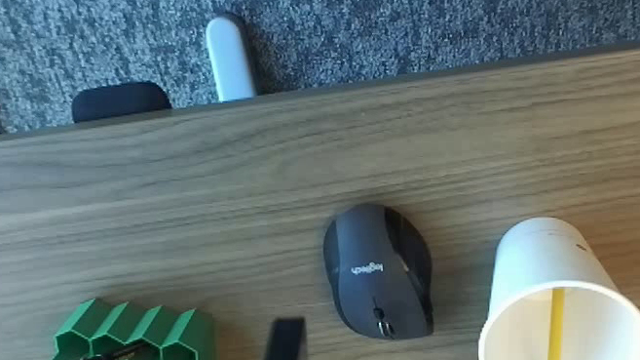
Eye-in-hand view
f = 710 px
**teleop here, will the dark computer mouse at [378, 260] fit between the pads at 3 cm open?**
No

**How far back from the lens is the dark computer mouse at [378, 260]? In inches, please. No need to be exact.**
About 18 in

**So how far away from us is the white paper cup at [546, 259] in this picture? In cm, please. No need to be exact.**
About 41 cm

